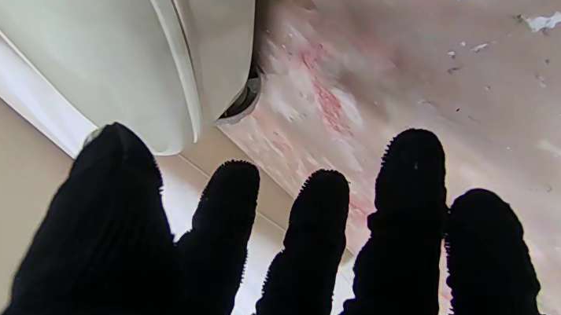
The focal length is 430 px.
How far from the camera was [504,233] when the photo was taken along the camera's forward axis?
114 mm

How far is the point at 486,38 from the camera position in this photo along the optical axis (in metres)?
0.161

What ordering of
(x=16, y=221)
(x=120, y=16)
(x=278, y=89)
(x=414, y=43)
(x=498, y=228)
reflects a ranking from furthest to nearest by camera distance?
(x=16, y=221)
(x=278, y=89)
(x=414, y=43)
(x=120, y=16)
(x=498, y=228)

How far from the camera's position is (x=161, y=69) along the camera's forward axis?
0.176 m

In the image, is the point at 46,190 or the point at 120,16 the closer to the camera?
the point at 120,16

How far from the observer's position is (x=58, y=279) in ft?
0.197

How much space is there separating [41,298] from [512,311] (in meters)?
0.101

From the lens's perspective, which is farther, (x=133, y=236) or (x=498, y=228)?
(x=498, y=228)

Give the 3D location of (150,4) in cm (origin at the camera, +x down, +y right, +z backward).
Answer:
(-5.5, -4.6, -14.8)

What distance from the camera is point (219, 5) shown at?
0.172 m

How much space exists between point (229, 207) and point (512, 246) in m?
0.075

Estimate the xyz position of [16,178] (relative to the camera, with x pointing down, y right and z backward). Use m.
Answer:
(0.025, -0.311, -0.471)

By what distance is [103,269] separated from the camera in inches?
2.44

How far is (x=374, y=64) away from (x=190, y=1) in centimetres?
9.5

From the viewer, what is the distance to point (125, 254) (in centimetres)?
6.5

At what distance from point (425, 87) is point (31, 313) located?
18.1 cm

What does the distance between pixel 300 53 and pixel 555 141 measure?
129mm

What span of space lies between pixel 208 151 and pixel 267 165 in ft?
0.306

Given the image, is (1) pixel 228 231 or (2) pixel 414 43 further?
(2) pixel 414 43

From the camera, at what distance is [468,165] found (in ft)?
0.715

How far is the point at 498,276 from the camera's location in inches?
4.31

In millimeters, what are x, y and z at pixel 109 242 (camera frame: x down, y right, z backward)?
(13, -27, -65)

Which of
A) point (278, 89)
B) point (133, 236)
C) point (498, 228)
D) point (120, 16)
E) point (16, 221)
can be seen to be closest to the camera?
point (133, 236)
